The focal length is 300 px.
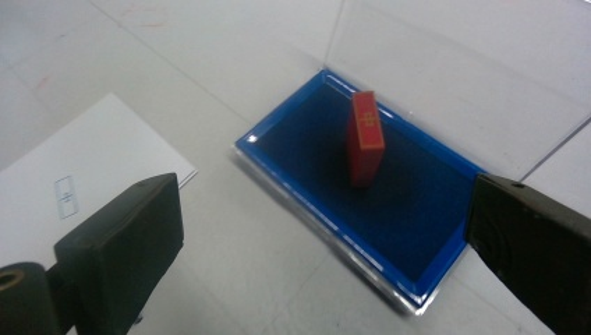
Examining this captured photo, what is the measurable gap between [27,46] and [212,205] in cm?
24.5

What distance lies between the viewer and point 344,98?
0.197 m

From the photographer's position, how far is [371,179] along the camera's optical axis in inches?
6.26

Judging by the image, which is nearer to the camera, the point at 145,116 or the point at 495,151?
the point at 495,151

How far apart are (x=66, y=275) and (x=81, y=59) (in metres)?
0.268

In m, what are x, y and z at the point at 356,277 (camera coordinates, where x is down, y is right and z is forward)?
(0.058, 0.033, 0.160)

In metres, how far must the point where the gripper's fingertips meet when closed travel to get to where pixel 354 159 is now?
0.048

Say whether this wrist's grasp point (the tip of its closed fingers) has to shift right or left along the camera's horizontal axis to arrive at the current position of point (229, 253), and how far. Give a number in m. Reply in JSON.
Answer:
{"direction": "left", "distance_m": 0.046}

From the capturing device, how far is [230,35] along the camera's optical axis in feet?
0.844

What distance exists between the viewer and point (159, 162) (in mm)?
202

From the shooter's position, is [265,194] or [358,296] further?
[265,194]

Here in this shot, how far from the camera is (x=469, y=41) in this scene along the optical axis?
0.769 ft

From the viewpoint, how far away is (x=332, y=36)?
24.8 centimetres

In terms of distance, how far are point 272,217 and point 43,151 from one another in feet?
0.570

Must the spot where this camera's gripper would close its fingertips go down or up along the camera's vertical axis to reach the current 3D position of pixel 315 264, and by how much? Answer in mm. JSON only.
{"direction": "down", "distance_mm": 44}

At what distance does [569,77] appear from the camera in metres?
0.211

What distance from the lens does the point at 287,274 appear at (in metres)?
0.163

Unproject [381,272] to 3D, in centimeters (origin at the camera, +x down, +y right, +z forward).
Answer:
(5.1, 4.2, 14.6)

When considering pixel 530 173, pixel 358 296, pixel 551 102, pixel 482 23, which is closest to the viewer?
pixel 358 296

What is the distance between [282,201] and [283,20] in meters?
0.168

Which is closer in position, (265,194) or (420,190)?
(420,190)

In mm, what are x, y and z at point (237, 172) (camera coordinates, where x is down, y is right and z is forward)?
(3, -36, 195)

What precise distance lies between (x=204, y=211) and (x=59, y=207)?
0.315ft

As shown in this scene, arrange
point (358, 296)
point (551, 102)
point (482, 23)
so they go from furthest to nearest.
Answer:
point (482, 23)
point (551, 102)
point (358, 296)

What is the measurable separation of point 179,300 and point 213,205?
55mm

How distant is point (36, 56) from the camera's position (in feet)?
0.861

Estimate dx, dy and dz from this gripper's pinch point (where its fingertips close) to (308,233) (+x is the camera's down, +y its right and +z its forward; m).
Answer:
(0.029, -0.001, 0.060)
